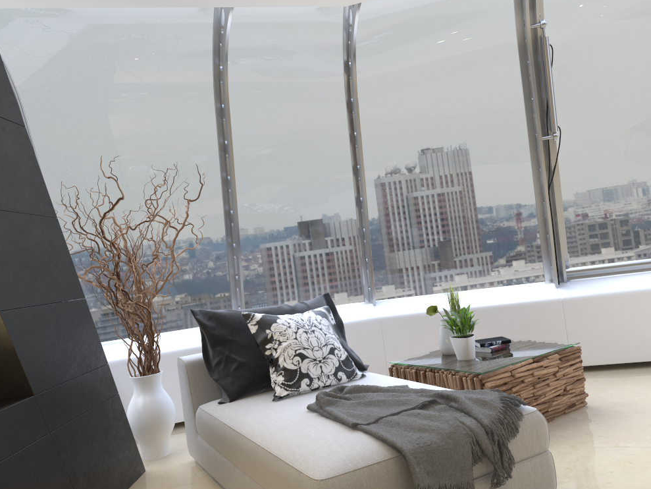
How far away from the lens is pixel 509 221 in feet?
17.3

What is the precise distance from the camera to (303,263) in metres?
5.50

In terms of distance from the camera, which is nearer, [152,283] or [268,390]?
[268,390]

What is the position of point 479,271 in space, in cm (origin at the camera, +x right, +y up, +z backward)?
(145, -26, -547)

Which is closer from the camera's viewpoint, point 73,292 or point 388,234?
point 73,292

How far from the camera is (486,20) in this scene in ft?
15.6

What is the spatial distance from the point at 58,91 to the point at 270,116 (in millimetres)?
1688

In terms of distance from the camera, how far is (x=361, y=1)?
13.0 ft

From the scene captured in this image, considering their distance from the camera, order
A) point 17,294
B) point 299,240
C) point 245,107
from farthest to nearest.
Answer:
point 299,240 → point 245,107 → point 17,294

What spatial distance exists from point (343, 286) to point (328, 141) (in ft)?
4.61

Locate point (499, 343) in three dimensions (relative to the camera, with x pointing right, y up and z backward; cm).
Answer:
(120, -68, -403)

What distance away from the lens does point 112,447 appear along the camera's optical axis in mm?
3340

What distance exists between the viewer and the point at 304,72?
16.6 feet

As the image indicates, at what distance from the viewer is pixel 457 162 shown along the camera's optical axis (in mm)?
5231

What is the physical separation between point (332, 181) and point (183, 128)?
4.63ft

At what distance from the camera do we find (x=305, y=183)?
210 inches

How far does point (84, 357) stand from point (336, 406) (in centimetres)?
140

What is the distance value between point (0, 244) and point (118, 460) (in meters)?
1.53

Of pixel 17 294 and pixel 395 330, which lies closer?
pixel 17 294

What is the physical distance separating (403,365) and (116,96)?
10.0ft

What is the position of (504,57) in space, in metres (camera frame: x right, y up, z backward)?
(1.51, 1.57, -4.90)

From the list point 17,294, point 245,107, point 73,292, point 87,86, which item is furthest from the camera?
point 245,107

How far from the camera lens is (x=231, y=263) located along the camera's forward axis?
17.2 ft
